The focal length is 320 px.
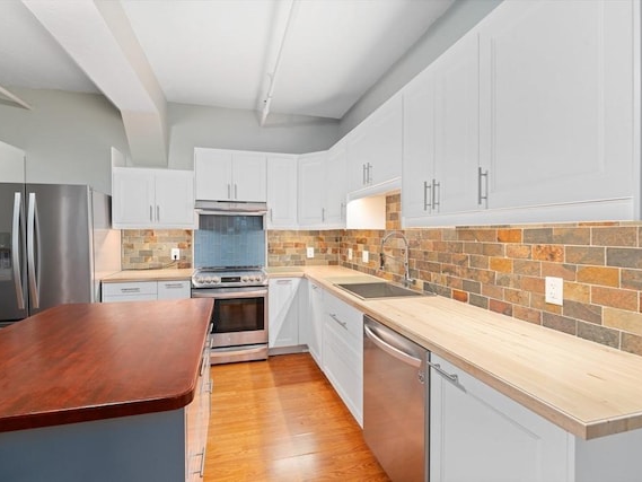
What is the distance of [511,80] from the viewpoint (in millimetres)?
1228

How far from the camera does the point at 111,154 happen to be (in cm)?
335

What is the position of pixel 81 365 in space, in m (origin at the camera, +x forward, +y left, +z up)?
(1.01, 0.77, -0.40)

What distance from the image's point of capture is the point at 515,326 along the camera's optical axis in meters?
1.51

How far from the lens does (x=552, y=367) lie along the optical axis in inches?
42.2

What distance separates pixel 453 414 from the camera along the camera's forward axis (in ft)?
4.00

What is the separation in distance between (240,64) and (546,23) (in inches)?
94.1

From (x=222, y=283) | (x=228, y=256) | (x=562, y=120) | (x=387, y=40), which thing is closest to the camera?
(x=562, y=120)

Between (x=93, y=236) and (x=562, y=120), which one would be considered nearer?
(x=562, y=120)

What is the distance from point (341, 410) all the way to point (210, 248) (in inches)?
90.9

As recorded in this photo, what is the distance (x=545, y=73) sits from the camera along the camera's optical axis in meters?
1.09

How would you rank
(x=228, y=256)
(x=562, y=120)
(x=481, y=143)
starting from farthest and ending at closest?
(x=228, y=256) > (x=481, y=143) > (x=562, y=120)

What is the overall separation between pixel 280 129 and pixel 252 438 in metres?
3.30

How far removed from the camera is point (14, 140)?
323 centimetres

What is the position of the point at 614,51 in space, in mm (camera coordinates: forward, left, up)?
(895, -790, 512)

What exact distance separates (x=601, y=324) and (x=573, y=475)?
0.68 m

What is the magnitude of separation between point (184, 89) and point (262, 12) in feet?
5.02

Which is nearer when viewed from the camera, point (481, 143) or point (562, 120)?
point (562, 120)

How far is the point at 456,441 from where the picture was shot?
1.20 metres

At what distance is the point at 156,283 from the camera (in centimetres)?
305

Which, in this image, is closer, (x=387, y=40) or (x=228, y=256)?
(x=387, y=40)

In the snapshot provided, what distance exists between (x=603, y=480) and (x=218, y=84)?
363cm

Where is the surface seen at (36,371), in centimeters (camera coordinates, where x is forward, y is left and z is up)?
(97, 88, -40)
